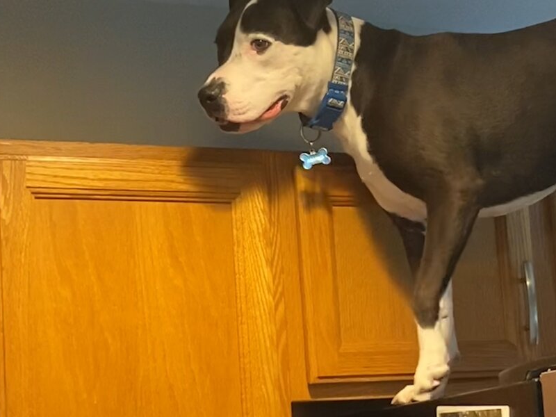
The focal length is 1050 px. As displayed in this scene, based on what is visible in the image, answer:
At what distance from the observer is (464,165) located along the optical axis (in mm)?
1484

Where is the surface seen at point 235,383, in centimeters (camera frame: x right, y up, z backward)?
(-7, -28, -169)

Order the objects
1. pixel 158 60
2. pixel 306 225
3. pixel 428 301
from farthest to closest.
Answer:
pixel 158 60
pixel 306 225
pixel 428 301

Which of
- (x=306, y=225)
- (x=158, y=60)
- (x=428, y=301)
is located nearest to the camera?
(x=428, y=301)

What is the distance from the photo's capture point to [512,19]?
7.68 feet

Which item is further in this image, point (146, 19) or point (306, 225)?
point (146, 19)

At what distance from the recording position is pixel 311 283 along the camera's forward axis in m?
1.73

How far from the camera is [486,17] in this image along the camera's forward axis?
91.4 inches

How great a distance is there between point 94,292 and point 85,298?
2 cm

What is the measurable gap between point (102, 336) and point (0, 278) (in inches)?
7.0

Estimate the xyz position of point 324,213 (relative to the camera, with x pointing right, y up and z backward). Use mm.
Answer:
(78, -9, -1770)

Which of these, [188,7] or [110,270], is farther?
[188,7]

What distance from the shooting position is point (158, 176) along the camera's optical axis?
67.5 inches

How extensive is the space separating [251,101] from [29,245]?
41 centimetres

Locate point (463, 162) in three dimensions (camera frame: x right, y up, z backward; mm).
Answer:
(262, 65, -1485)

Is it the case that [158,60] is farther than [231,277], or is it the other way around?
[158,60]

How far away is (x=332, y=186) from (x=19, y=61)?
2.19ft

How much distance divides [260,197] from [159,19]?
55 centimetres

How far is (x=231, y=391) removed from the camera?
5.51 ft

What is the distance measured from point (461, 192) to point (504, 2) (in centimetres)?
91

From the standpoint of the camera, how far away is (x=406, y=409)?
1.39m

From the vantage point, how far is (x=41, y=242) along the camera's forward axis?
163cm

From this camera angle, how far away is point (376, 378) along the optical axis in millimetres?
1740
